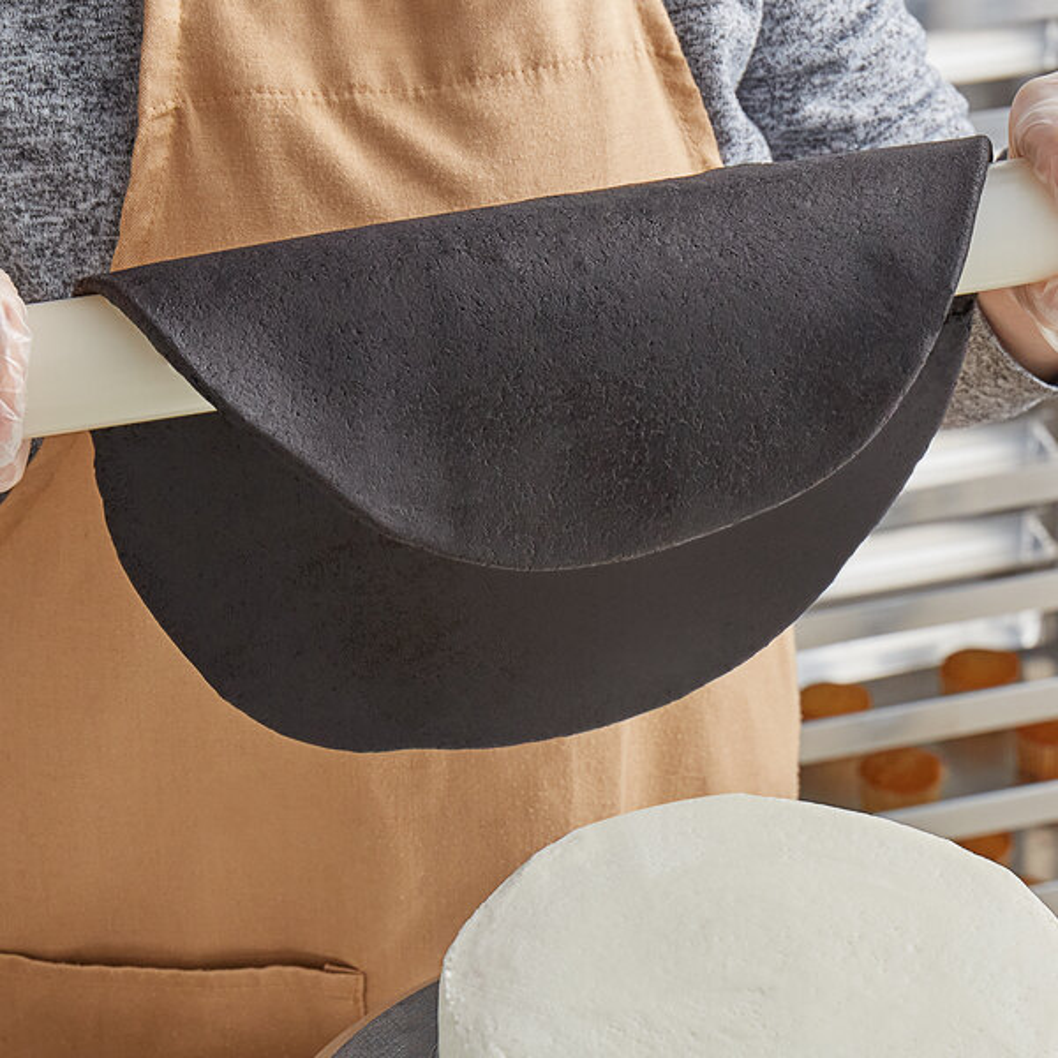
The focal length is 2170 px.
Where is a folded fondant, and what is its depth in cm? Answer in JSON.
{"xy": [540, 441], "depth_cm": 81.1}
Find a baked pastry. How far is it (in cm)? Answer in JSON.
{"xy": [900, 778], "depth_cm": 172.3}
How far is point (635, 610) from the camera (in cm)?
93.8
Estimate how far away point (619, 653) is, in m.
0.943
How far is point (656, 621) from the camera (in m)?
0.943
